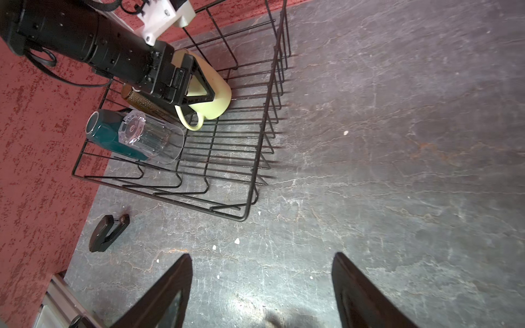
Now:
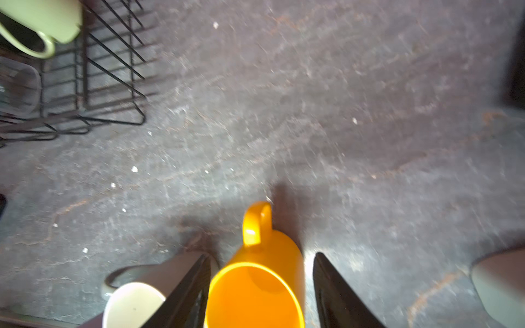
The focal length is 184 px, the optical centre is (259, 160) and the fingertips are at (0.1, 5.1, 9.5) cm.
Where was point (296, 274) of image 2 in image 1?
out of view
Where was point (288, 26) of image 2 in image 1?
[435, 156]
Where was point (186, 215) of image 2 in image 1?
[279, 315]
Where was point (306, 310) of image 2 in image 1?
out of view
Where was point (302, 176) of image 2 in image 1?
out of view
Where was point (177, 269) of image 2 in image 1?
out of view
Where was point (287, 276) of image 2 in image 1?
out of view
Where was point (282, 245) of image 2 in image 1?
out of view
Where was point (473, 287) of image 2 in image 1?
out of view
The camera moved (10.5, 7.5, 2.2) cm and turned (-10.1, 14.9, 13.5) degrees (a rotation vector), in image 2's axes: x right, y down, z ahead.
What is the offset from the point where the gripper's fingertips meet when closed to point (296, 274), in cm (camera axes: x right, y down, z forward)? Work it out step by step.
Match in image 1: out of view, so can't triangulate
Depth by eye ≈ 16.7 cm
Right of the camera ≈ 3.4 cm
Down from the camera ≈ 9.6 cm
From the fingertips = (right, down, depth) − fingertips = (3.4, 9.6, 16.7) − (0.1, 5.1, 9.5) = (3.3, 4.5, 7.2) cm
Between the fingers? no
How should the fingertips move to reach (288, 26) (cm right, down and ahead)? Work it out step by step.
Match in image 1: (435, 156)
Lens distortion: small, but non-square pixels can throw off triangulation
Depth by eye ≈ 24.8 cm
Right of the camera ≈ 4.0 cm
Down from the camera ≈ -16.8 cm
From the fingertips = (right, down, depth) − fingertips = (4.0, -16.8, 24.8) − (0.1, 5.1, 9.5) = (3.9, -21.9, 15.3) cm
Between the fingers? no
